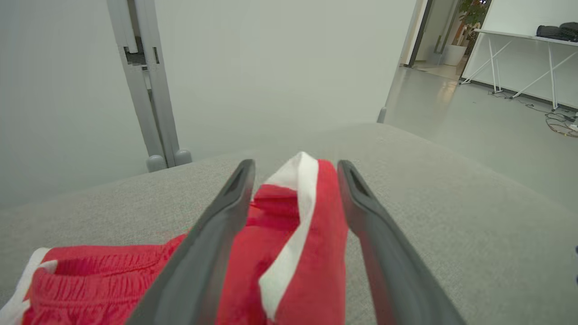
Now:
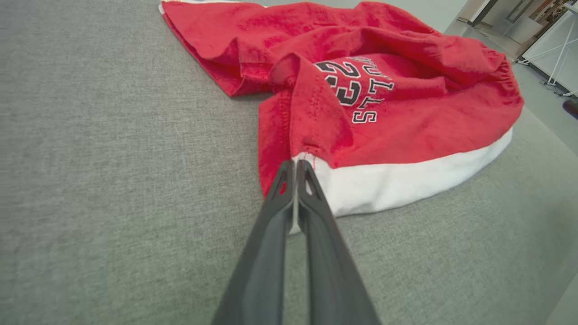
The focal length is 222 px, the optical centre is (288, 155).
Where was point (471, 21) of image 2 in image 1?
[407, 64]
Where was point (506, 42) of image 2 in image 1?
[443, 69]
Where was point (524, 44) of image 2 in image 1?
[459, 65]
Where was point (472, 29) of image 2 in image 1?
[410, 70]
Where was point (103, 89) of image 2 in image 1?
out of view
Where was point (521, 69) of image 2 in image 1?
[467, 88]
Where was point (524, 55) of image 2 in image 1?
[463, 75]
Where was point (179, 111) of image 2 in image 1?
out of view
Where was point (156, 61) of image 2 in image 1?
out of view
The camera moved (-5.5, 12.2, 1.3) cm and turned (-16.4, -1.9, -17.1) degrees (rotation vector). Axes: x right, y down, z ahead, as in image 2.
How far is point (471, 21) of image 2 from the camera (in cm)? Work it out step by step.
Same point in image 1: (407, 64)
Lens distortion: too large to triangulate
Depth by eye ~ 302.0 cm
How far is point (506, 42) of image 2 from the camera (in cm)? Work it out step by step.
Same point in image 1: (443, 69)
Lens distortion: too large to triangulate
Depth by eye ~ 292.7 cm
